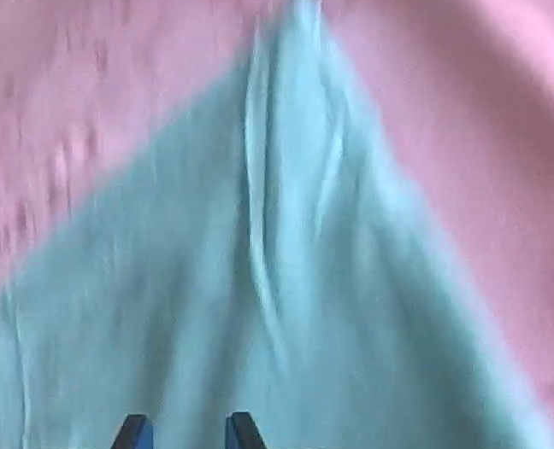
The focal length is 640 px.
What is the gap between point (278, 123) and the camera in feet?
0.685

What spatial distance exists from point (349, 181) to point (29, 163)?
0.217 metres

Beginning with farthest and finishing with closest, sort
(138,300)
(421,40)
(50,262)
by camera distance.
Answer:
1. (50,262)
2. (138,300)
3. (421,40)

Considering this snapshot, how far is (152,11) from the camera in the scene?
295mm

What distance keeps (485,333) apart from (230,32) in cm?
16.0

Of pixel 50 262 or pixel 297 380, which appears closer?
pixel 297 380

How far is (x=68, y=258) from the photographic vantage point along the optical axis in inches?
10.37

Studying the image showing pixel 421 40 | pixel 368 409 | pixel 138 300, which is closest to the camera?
pixel 368 409

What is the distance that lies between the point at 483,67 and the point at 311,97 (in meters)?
0.059

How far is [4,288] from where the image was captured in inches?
11.68

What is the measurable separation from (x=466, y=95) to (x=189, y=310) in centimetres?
11.0

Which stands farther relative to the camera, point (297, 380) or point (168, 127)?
point (168, 127)

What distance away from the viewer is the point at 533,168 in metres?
0.152

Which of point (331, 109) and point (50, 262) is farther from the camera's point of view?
point (50, 262)

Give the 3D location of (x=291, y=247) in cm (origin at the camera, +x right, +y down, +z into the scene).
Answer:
(0.4, 0.7, 18.7)

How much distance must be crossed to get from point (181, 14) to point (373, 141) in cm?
13.4

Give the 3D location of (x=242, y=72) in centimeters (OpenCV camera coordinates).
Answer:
(-1.2, -5.7, 23.5)

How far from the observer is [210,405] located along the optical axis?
189 mm

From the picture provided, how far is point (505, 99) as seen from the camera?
6.40 inches

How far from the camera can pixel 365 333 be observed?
0.539ft

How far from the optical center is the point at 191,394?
195 mm

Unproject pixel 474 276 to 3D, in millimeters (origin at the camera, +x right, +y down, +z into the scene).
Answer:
(50, 12, 155)

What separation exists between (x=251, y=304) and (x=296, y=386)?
0.031 metres
